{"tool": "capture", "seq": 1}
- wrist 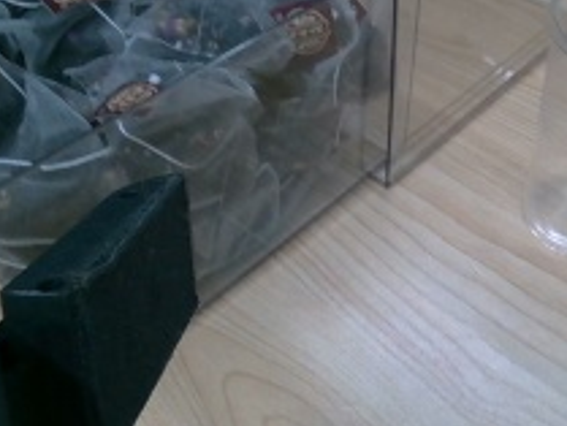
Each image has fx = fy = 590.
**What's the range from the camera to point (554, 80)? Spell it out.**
Seven inches.

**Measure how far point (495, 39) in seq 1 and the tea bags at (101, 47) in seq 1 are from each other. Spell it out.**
Seven inches.

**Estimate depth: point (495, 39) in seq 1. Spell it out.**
Ten inches.

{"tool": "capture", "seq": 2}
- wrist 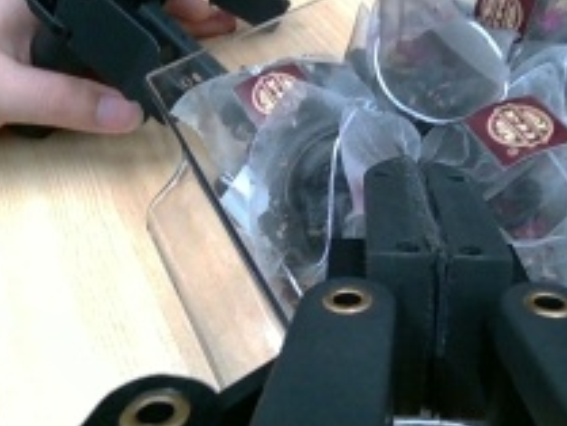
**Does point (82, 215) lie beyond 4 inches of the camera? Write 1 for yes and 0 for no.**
1

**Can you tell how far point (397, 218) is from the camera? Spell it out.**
Four inches.

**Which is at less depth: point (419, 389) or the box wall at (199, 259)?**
Point (419, 389).

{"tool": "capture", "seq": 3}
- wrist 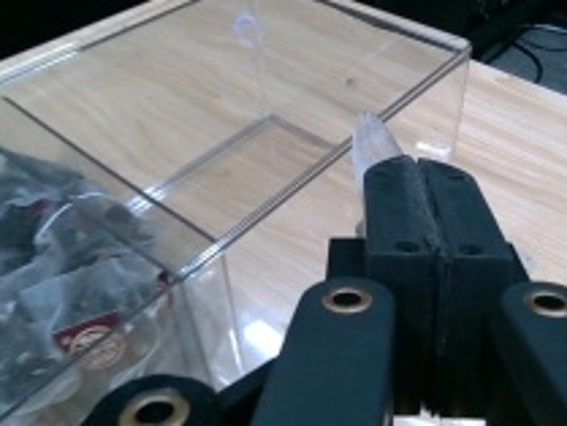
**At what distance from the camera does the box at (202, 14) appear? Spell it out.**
Fourteen inches.

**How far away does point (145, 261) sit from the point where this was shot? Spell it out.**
Eight inches.

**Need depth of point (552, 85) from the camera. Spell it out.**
Sixty-one inches.

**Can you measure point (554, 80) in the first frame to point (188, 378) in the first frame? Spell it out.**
Six inches.

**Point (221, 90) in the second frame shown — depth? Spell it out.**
Seven inches.

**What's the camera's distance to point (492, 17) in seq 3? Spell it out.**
Sixty-four inches.

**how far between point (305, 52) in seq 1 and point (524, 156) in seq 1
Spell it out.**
Five inches.

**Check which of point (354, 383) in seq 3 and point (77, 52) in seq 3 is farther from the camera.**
Point (77, 52) in seq 3.

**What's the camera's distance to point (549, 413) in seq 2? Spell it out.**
Two inches.

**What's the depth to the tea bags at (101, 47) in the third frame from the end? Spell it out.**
Eight inches.

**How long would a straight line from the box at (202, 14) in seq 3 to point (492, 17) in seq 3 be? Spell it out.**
Fifty-nine inches.

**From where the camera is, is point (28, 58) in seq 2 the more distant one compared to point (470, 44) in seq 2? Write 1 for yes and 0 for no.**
1

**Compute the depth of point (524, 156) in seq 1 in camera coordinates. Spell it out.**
Ten inches.

